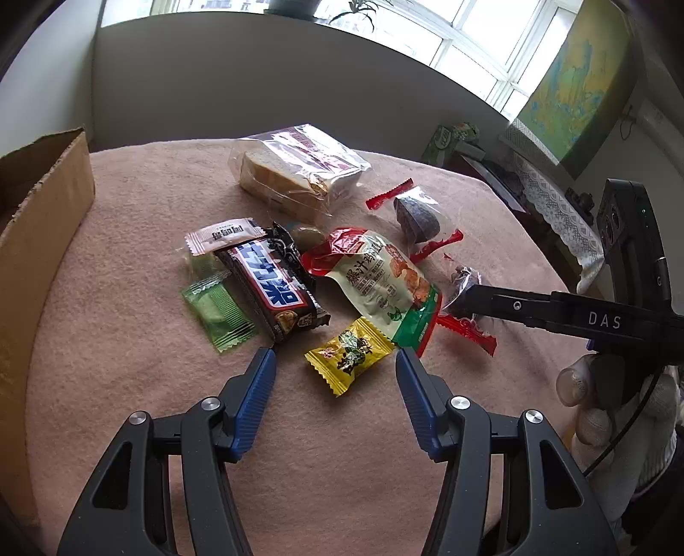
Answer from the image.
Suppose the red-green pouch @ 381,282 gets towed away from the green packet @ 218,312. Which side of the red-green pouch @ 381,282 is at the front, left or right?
right

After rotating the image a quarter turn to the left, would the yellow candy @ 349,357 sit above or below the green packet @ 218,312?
above

